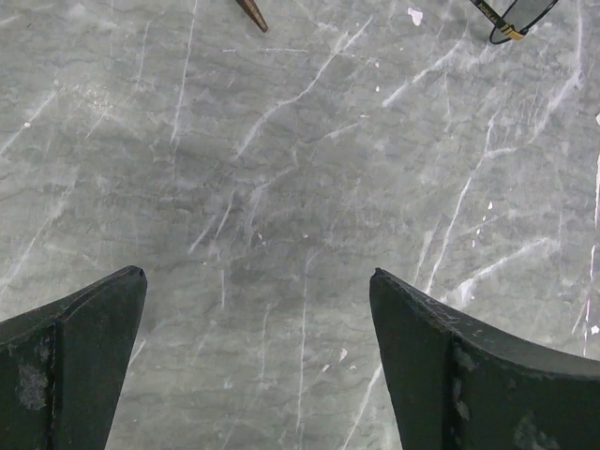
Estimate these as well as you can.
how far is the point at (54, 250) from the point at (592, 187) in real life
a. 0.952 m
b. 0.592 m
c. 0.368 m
c
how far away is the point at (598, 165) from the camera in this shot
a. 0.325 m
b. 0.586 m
a
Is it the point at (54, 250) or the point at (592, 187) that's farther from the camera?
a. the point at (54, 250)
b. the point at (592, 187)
b
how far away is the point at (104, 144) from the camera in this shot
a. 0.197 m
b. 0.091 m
a
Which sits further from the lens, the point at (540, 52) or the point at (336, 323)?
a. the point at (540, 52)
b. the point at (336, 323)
a
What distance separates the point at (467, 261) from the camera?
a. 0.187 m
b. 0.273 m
b
